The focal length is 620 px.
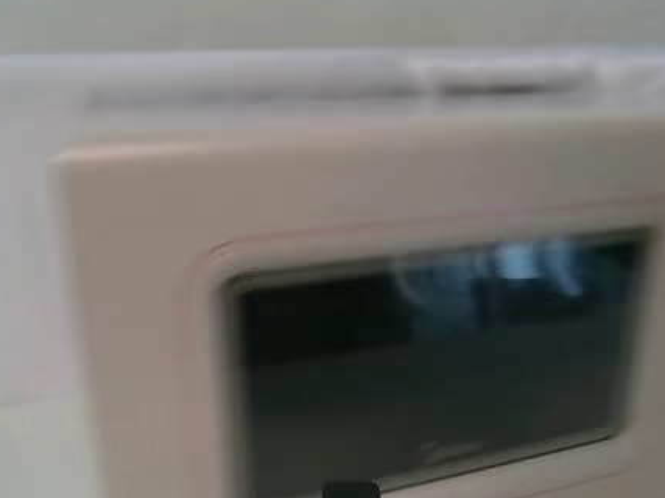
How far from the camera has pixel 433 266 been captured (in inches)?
11.06

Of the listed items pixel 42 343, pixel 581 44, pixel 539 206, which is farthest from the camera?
pixel 581 44

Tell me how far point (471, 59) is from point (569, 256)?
32.7 centimetres

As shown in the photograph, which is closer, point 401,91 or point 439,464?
point 439,464

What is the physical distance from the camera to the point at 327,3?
0.65 metres

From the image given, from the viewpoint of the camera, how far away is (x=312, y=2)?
25.33 inches

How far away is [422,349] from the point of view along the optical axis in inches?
11.71

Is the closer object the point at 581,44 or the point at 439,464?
the point at 439,464

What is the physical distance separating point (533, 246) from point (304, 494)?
163 millimetres

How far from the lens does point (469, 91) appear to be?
1.897 ft

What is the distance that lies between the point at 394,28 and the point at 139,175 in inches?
20.64

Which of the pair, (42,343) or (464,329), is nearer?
(464,329)

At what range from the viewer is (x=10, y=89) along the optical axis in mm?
465

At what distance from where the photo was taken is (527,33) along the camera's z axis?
742 mm

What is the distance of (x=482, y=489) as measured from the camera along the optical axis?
1.093 feet

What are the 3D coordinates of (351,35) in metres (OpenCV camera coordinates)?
(0.019, -0.227, 0.667)

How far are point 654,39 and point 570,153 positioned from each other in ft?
2.13

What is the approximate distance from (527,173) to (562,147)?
0.83 inches

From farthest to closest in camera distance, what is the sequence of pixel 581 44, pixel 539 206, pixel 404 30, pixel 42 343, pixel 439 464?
pixel 581 44
pixel 404 30
pixel 42 343
pixel 439 464
pixel 539 206

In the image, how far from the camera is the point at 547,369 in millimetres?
327

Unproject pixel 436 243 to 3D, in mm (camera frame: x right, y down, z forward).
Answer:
(45, -2, 272)

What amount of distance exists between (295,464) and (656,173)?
0.732 feet

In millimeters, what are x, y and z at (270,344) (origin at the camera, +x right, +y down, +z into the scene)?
(-27, 42, 269)
